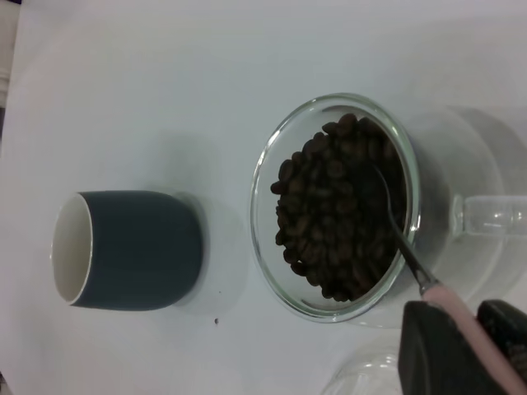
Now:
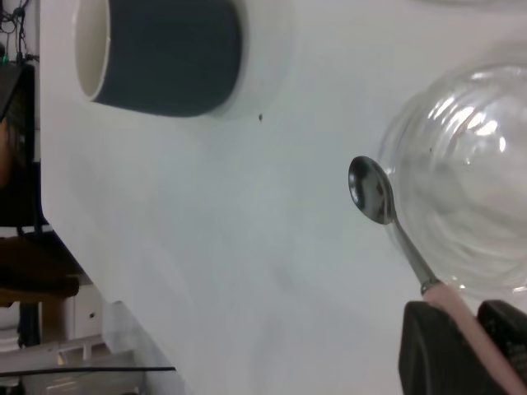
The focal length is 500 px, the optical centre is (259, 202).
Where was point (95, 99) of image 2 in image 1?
[73, 304]
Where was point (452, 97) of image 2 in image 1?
[374, 362]
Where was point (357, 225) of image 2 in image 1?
out of view
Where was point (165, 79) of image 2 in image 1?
[139, 287]
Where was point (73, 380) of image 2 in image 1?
out of view
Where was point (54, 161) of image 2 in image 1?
[3, 286]
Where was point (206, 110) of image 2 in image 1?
[170, 301]
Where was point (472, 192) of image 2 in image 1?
out of view
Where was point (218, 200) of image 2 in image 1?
[175, 381]
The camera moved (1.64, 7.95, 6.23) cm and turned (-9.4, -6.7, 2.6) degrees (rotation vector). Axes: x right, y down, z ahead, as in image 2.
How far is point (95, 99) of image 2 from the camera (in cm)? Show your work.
Same point in image 1: (73, 304)
Lens distortion: small
Corrected for the turn = (73, 304) rotated by (9.4, 6.7, -2.6) degrees = (143, 225)
Shift in y = 225 − 99 = 126 px
Pixels from centre = 225 − 202 = 23 px
Depth = (focal length × move down − pixels from centre × move ahead) ÷ shift = (500 × 7.95 − 23 × 6.23) ÷ 126 = (3975 − 143.29) ÷ 126 = 3831.71 ÷ 126 = 30.4 cm
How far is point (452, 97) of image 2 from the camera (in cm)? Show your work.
Same point in image 1: (374, 362)
Lens distortion: small
Corrected for the turn = (374, 362) rotated by (9.4, 6.7, -2.6) degrees = (437, 273)
Shift in y = 273 − 97 = 176 px
Pixels from centre = 273 − 202 = 71 px
Depth = (focal length × move down − pixels from centre × move ahead) ÷ shift = (500 × 7.95 − 71 × 6.23) ÷ 176 = (3975 − 442.33) ÷ 176 = 3532.67 ÷ 176 = 20.1 cm
